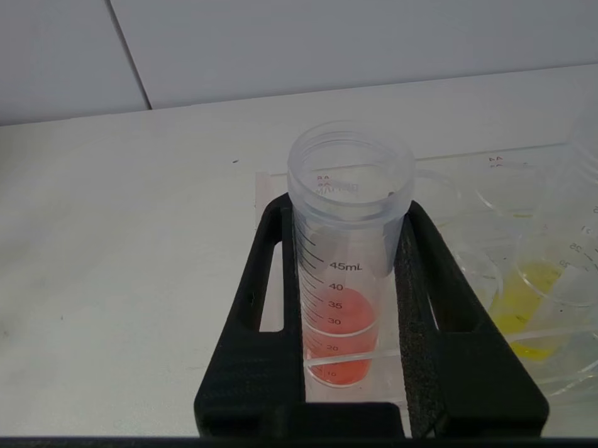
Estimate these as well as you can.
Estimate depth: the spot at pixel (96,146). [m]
Roughly 0.32 meters from the viewpoint.
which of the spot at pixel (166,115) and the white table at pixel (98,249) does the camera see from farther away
The spot at pixel (166,115).
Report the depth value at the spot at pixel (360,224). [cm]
10 centimeters, roughly.
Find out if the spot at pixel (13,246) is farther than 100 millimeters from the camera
Yes.
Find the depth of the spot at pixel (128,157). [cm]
Approximately 31 centimeters.
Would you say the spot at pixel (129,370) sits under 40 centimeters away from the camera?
Yes.
